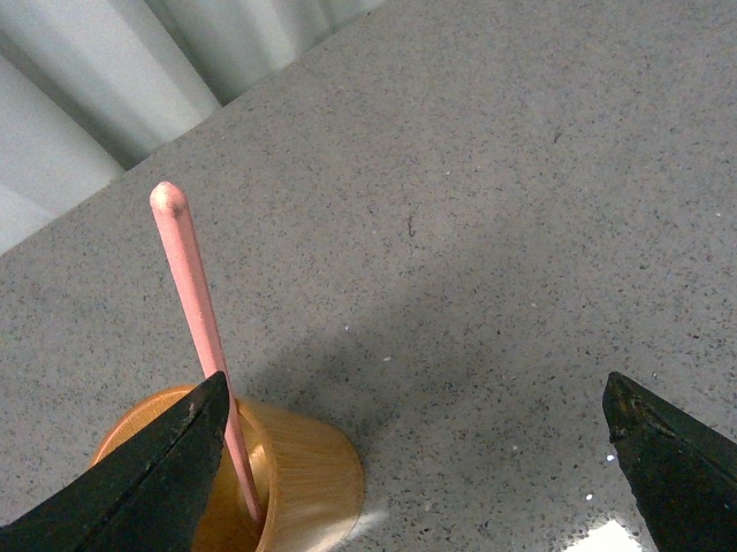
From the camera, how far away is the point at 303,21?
44.4cm

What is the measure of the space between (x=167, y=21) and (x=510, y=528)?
0.457 m

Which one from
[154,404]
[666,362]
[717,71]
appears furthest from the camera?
[717,71]

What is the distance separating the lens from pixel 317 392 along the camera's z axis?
0.298 metres

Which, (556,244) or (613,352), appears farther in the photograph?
(556,244)

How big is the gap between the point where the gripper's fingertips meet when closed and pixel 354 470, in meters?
0.174

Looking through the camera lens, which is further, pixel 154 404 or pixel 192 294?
pixel 154 404

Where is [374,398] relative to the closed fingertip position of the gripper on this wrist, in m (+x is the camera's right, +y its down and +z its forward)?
(-0.004, 0.051, 0.188)

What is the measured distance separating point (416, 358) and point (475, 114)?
19.9 centimetres

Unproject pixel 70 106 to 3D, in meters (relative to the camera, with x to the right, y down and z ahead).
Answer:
(-0.256, -0.151, 0.389)

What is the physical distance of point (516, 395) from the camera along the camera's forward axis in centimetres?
27.2

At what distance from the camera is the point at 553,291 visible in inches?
11.45

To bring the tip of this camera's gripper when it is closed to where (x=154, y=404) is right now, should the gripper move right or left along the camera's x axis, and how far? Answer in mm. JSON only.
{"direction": "left", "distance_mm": 92}

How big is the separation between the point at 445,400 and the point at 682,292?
0.157 metres

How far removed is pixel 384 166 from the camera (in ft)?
1.175

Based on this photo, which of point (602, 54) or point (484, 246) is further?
point (602, 54)

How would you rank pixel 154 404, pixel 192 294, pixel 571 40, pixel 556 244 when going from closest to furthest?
pixel 192 294 → pixel 154 404 → pixel 556 244 → pixel 571 40

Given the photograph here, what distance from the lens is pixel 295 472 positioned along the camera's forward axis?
171 mm

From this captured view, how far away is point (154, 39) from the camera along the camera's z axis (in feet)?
1.167

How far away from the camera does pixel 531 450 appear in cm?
25.9

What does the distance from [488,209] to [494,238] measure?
0.077 feet

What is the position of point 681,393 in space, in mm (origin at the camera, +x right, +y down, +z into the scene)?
(175, 63, 254)

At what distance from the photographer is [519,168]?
33.1 centimetres

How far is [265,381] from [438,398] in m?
0.115

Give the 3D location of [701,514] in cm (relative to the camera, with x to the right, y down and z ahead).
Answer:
(5.4, 3.8, 7.4)

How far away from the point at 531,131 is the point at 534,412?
0.205 m

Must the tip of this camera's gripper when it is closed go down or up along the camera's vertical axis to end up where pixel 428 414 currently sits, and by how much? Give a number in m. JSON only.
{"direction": "down", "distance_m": 0.058}
